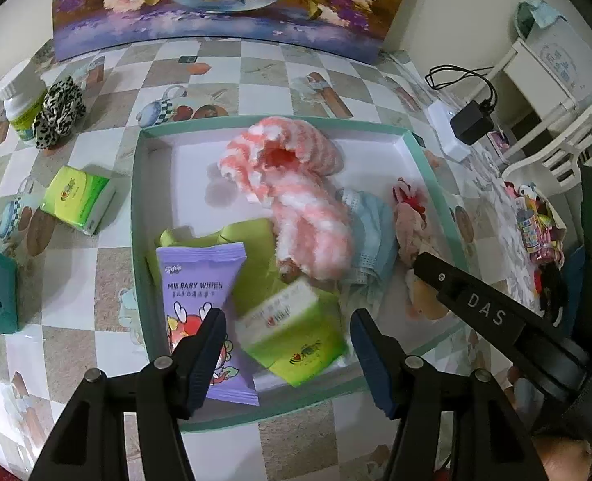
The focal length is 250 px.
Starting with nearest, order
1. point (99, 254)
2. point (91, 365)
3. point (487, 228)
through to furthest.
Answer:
point (91, 365) → point (99, 254) → point (487, 228)

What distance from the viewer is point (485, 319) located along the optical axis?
80 millimetres

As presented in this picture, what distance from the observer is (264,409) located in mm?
142

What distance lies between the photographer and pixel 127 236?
168mm

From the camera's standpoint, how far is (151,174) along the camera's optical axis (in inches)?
7.34

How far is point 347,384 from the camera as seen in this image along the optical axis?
0.160 m

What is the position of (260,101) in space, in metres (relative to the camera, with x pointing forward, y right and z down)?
(0.250, -0.039, -0.156)

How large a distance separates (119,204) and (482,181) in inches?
20.75

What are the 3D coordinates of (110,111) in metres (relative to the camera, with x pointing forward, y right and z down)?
(0.198, -0.205, -0.148)

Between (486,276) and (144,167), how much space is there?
42.2 centimetres

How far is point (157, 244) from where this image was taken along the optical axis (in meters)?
0.166

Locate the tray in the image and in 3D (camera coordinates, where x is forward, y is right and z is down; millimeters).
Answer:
(137, 222), at (155, -114, -14)

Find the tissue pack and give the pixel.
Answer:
[294, 334]

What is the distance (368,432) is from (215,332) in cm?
17.6

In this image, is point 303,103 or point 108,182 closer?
point 108,182

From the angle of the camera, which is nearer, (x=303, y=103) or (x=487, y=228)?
(x=303, y=103)

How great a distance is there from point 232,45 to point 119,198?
282 millimetres

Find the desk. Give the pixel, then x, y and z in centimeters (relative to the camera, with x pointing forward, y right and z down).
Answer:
(247, 78), at (25.9, -5.8, -19.9)

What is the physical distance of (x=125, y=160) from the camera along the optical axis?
7.37 inches

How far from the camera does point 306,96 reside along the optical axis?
0.273 metres
